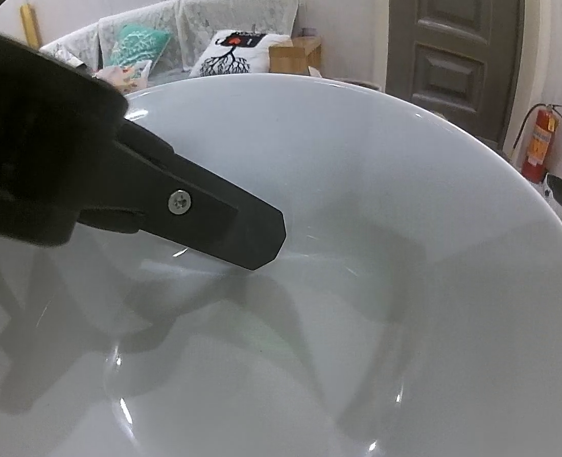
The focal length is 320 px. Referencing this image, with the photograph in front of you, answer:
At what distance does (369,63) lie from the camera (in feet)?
5.040

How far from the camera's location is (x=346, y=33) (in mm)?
1444

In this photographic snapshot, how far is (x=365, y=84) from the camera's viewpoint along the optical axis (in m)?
1.446

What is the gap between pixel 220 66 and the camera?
1.285 meters

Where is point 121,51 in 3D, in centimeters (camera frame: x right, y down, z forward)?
(-85.0, -105.9, 142.2)

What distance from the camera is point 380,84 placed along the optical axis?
1.598 metres

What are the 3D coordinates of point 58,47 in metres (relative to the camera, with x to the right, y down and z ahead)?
(-1.400, -1.311, 1.460)

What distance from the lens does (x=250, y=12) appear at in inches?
52.47

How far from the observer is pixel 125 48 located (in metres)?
1.407

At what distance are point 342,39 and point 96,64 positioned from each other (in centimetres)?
145.8

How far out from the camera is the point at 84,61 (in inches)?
60.35

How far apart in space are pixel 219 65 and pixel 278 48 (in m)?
0.473

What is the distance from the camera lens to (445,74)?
162.8 cm

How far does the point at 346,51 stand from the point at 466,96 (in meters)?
0.862

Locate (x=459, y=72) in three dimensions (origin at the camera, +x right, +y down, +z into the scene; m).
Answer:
(1.145, -1.031, 1.591)
